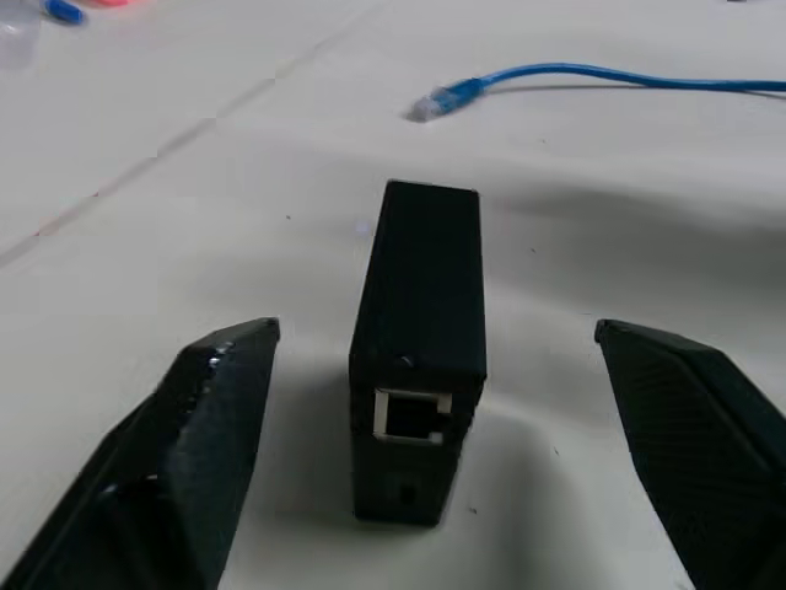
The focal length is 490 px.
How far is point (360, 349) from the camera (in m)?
0.073
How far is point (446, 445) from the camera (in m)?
0.081
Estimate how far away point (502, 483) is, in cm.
10.5
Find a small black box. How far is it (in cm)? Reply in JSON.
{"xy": [418, 344], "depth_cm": 7.4}
